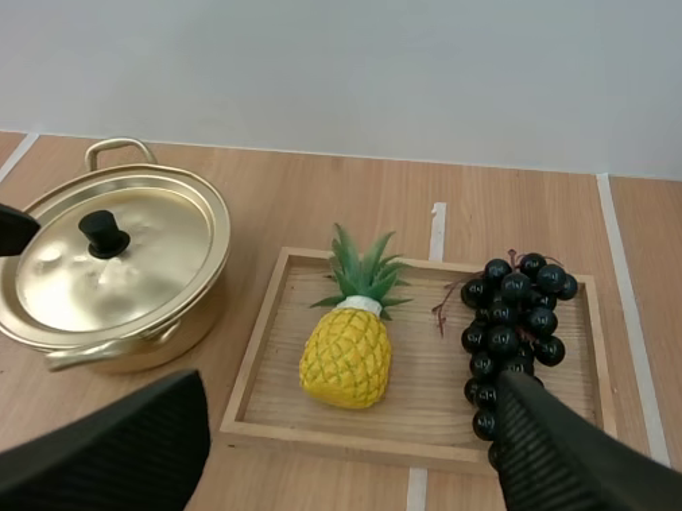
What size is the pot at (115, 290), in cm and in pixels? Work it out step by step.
Real size: about 16.8 cm
Edges: (35, 202), (203, 334)
Apparent size = sqrt((203 - 35)^2 + (334 - 202)^2) = 214 px
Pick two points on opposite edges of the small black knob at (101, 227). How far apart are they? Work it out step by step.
Real size: about 3.3 cm
Edges: (93, 211), (115, 255)
Apparent size = sqrt((115 - 93)^2 + (255 - 211)^2) = 49 px
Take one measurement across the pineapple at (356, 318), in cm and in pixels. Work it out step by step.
Real size: about 12.7 cm
Edges: (335, 405), (376, 240)
Apparent size = sqrt((376 - 335)^2 + (405 - 240)^2) = 170 px
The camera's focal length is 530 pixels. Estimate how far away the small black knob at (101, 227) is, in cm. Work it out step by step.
Distance = focal length * real size / apparent size = 530 * 3.3 / 49 = 35.7 cm
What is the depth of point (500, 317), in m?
0.365
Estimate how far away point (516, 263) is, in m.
0.460
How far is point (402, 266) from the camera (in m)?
0.396
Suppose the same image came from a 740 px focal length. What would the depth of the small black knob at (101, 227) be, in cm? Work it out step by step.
Distance = focal length * real size / apparent size = 740 * 3.3 / 49 = 49.8 cm
